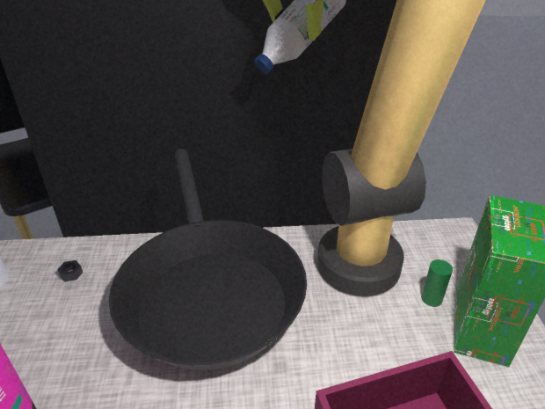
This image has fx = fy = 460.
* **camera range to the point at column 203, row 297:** 61.1 centimetres
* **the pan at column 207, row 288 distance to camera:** 62.4 centimetres
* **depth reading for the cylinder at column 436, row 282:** 57.6 centimetres
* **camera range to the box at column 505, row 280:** 45.9 centimetres
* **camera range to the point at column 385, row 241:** 59.8 centimetres
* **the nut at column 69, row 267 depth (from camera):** 65.5 centimetres
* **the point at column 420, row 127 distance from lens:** 45.9 centimetres
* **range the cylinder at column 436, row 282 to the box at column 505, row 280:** 12.2 centimetres
